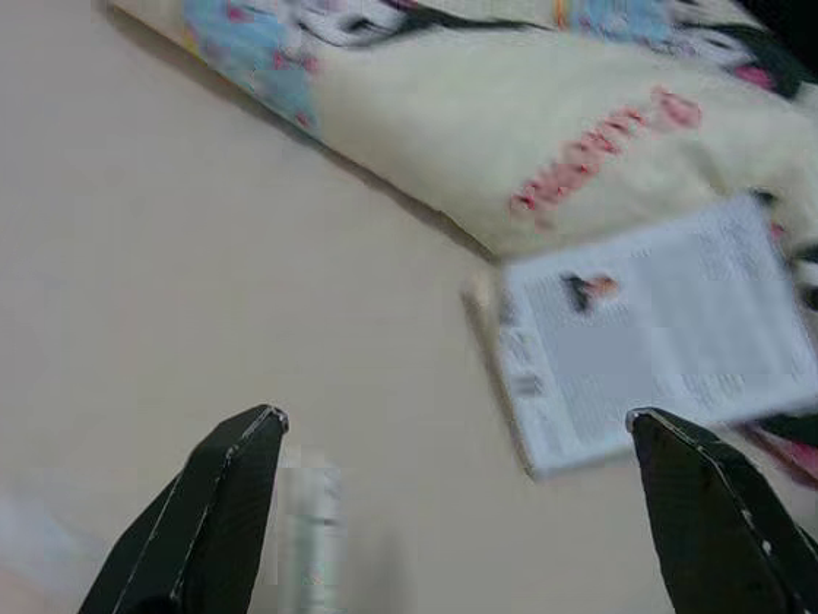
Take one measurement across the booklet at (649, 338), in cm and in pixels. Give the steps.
True span ~ 20.0 cm
Opposite edges: (501, 382), (793, 297)
Span in the image = sqrt((793 - 501)**2 + (382 - 297)**2) = 304 px
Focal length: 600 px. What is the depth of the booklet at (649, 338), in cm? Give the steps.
Depth = focal length * true span / span in the image = 600 * 20.0 / 304 = 39.5 cm
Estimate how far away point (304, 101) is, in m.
0.464
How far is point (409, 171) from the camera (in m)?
0.453
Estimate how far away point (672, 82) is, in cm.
42.9
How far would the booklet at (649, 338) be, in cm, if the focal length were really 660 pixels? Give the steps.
Depth = focal length * true span / span in the image = 660 * 20.0 / 304 = 43.4 cm
